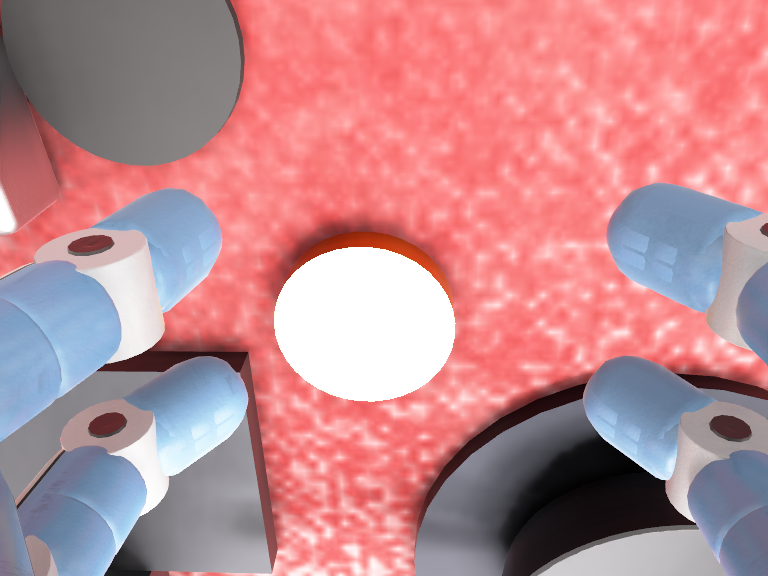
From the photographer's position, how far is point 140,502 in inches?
4.68

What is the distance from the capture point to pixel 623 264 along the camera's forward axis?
11.9cm

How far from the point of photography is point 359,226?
28.0cm

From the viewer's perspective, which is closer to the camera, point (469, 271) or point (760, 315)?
point (760, 315)

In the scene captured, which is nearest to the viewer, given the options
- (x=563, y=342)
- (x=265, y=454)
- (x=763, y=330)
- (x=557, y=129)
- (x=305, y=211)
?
(x=763, y=330)

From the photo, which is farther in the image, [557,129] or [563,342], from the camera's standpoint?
[563,342]

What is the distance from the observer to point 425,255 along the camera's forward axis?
283mm

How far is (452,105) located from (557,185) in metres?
0.05

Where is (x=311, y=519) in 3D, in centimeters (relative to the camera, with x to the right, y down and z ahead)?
(-3.9, 12.3, 36.4)

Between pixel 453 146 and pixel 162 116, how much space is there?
0.11 m

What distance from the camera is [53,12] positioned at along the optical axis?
241mm

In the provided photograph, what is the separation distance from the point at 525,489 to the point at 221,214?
192mm

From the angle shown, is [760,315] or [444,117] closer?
[760,315]

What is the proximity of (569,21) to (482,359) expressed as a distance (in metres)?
0.14

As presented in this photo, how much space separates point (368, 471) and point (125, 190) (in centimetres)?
17.7

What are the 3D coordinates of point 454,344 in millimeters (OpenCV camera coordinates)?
(32, 25, 306)

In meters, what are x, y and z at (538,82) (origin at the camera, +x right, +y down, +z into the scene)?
(0.056, -0.075, 0.249)

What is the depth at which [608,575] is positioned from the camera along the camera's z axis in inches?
13.74

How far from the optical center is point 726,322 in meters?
0.10

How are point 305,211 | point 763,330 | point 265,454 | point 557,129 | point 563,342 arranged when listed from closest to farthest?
point 763,330 → point 557,129 → point 305,211 → point 563,342 → point 265,454

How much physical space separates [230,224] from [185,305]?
0.05 meters

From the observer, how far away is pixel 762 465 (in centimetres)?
10.9

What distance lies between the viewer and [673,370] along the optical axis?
30.6 cm
